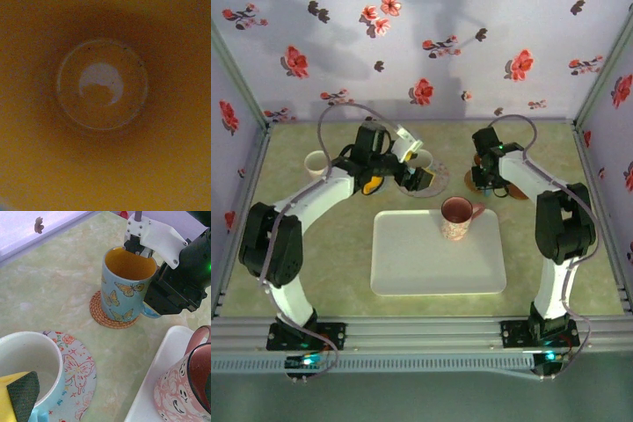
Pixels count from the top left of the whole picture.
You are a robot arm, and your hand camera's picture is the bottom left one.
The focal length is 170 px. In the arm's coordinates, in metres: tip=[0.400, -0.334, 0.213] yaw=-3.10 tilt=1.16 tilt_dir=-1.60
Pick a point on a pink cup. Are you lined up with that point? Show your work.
Pink cup: pixel (198, 382)
Where the gripper would land if it went straight down: (101, 415)
Gap right in the image: about 0.149 m
Gap up in the image: about 0.047 m
Image right, in the arm's axes = (cos(yaw), sin(yaw)) = (cos(-3.10), sin(-3.10)) = (-0.999, -0.042)
Image up, in the arm's axes = (-sin(yaw), cos(yaw)) = (0.042, -0.999)
Move = gap right * image right + gap up * image up = 0.149 * (-0.999, -0.042) + 0.047 * (0.042, -0.999) = (-0.147, -0.053) m
New position = tip + move = (0.400, -0.334) + (-0.147, -0.053) = (0.253, -0.387) m
Distance to move = sqrt((-0.147)^2 + (-0.053)^2) = 0.156 m
Lined up (within 0.02 m)? 0.156 >= 0.02, so no
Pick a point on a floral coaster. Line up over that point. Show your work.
Floral coaster: pixel (73, 369)
Where the gripper would land if it went straight down: (101, 415)
Gap right in the image: about -0.050 m
Gap up in the image: about 0.063 m
Image right, in the arm's axes = (cos(yaw), sin(yaw)) = (cos(-3.10), sin(-3.10)) = (-0.999, -0.042)
Image up, in the arm's axes = (-sin(yaw), cos(yaw)) = (0.042, -0.999)
Move = gap right * image right + gap up * image up = -0.050 * (-0.999, -0.042) + 0.063 * (0.042, -0.999) = (0.053, -0.061) m
New position = tip + move = (0.400, -0.334) + (0.053, -0.061) = (0.453, -0.395) m
Distance to move = sqrt(0.053^2 + (-0.061)^2) = 0.081 m
Lined up before moving (within 0.02 m)? 0.081 >= 0.02, so no
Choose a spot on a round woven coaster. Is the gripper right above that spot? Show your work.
Round woven coaster: pixel (106, 321)
Where the gripper would land if it went straight down: (101, 415)
Gap right in the image: about -0.001 m
Gap up in the image: about 0.160 m
Image right, in the arm's axes = (cos(yaw), sin(yaw)) = (cos(-3.10), sin(-3.10)) = (-0.999, -0.042)
Image up, in the arm's axes = (-sin(yaw), cos(yaw)) = (0.042, -0.999)
Move = gap right * image right + gap up * image up = -0.001 * (-0.999, -0.042) + 0.160 * (0.042, -0.999) = (0.008, -0.160) m
New position = tip + move = (0.400, -0.334) + (0.008, -0.160) = (0.408, -0.494) m
Distance to move = sqrt(0.008^2 + (-0.160)^2) = 0.160 m
Lined up (within 0.02 m)? 0.160 >= 0.02, so no
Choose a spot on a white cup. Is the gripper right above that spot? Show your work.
White cup: pixel (17, 360)
Where the gripper would land if it went straight down: (101, 415)
Gap right in the image: about -0.113 m
Gap up in the image: about 0.050 m
Image right, in the arm's axes = (cos(yaw), sin(yaw)) = (cos(-3.10), sin(-3.10)) = (-0.999, -0.042)
Image up, in the arm's axes = (-sin(yaw), cos(yaw)) = (0.042, -0.999)
Move = gap right * image right + gap up * image up = -0.113 * (-0.999, -0.042) + 0.050 * (0.042, -0.999) = (0.115, -0.045) m
New position = tip + move = (0.400, -0.334) + (0.115, -0.045) = (0.515, -0.379) m
Distance to move = sqrt(0.115^2 + (-0.045)^2) = 0.123 m
Lined up (within 0.02 m)? 0.123 >= 0.02, so no
